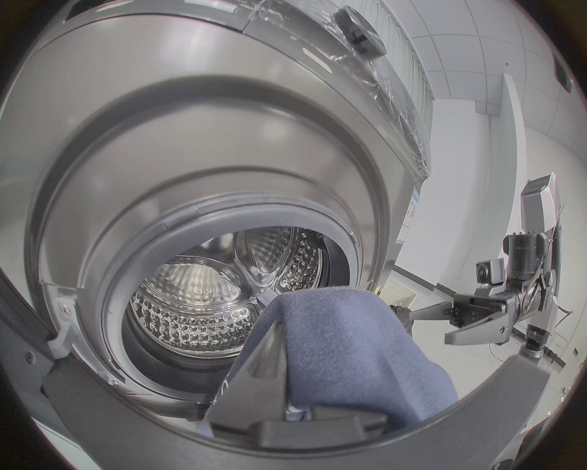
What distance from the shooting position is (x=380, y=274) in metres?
0.282

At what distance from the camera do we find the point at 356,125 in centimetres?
11.6

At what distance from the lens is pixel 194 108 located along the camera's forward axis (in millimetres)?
64

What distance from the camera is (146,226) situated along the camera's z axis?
0.070 metres

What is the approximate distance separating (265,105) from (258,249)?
1.368ft

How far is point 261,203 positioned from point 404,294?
942 mm

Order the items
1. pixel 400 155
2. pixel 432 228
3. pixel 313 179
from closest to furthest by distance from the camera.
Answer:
1. pixel 313 179
2. pixel 400 155
3. pixel 432 228

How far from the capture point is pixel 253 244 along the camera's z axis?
45.3cm

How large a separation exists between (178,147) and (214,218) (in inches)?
1.84

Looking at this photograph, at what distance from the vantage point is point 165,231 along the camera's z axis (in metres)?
0.075

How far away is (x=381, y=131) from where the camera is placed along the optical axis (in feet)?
0.439

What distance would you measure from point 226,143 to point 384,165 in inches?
6.60

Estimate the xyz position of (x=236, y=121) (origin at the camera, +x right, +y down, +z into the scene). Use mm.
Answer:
(-34, -68, 80)

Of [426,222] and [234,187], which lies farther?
[426,222]

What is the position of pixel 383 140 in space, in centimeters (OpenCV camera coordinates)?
(9.7, -10.1, 14.1)

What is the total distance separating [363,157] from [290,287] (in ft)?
1.468

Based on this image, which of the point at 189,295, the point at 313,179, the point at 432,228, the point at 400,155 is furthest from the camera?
the point at 432,228

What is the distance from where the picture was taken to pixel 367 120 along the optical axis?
119mm

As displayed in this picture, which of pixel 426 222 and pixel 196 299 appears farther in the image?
pixel 426 222

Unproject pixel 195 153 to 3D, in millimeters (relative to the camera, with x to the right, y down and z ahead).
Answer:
(-56, -46, 76)

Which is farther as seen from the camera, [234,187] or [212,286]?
[212,286]

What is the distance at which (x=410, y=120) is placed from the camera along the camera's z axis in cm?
15.9

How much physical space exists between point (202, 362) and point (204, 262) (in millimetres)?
246
